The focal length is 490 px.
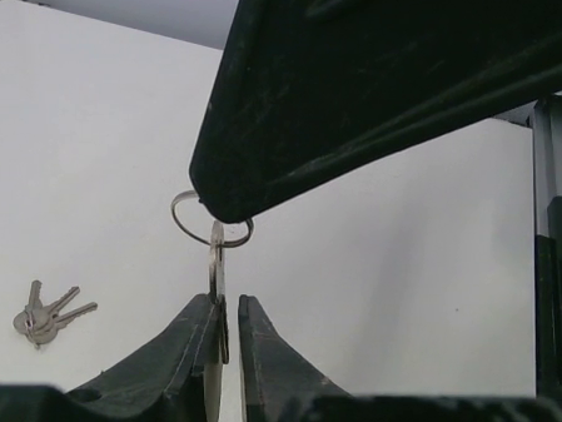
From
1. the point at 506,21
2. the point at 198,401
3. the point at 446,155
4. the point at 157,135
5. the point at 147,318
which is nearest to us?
the point at 506,21

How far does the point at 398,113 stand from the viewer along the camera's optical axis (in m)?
0.079

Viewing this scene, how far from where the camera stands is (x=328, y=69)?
0.250 ft

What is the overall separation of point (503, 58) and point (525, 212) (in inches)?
15.43

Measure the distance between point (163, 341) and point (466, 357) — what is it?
0.251m

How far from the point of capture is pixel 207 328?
0.364 ft

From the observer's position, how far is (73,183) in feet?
1.247

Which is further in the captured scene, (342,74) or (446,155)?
(446,155)

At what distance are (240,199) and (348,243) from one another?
28.8 cm

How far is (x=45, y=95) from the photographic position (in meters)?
0.482

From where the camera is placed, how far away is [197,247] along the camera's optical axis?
1.127 feet

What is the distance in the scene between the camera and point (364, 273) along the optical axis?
345 millimetres

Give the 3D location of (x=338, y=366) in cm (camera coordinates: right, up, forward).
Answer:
(3.3, -9.1, 28.3)

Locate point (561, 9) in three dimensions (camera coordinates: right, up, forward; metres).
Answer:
(0.038, 0.027, 0.071)

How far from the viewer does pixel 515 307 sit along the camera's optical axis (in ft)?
1.108

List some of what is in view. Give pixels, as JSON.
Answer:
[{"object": "key", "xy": [218, 278]}]

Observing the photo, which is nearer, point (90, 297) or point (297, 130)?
point (297, 130)

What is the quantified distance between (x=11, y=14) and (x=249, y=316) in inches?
26.69
